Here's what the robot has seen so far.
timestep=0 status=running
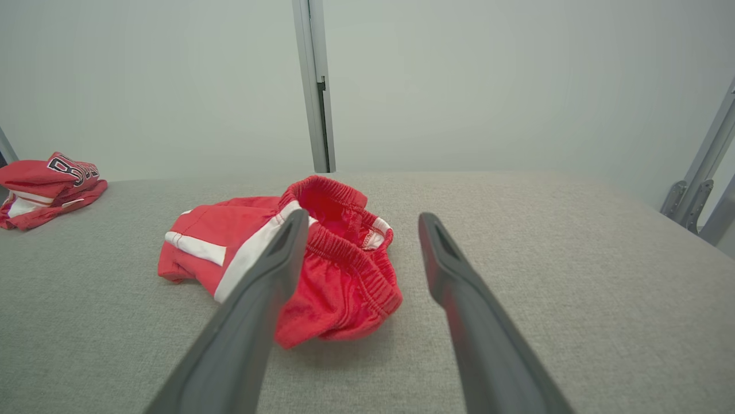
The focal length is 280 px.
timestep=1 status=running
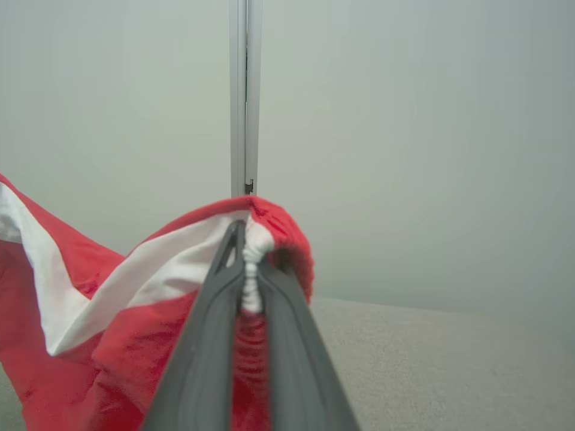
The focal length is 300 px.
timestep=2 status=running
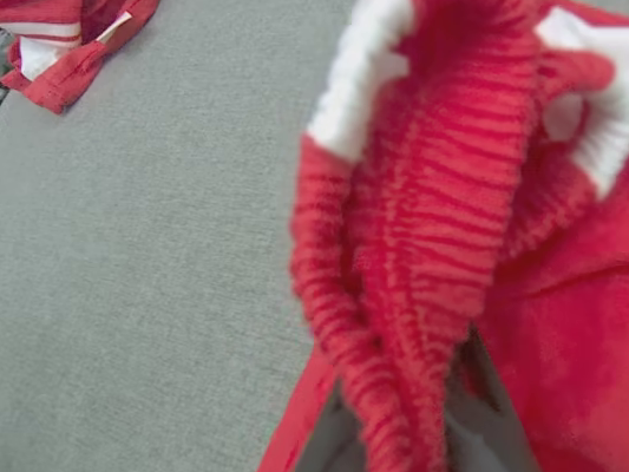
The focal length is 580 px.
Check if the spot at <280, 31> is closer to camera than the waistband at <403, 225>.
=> nope
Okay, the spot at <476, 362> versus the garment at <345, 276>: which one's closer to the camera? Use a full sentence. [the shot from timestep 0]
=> Between the spot at <476, 362> and the garment at <345, 276>, the lens is nearest to the spot at <476, 362>.
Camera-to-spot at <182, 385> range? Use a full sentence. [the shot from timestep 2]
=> The camera sees the spot at <182, 385> at a depth of 24.1 cm.
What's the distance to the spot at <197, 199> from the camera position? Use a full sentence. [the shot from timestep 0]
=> The spot at <197, 199> appears at a camera distance of 42.5 cm.
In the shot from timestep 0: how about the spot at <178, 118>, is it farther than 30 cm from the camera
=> yep
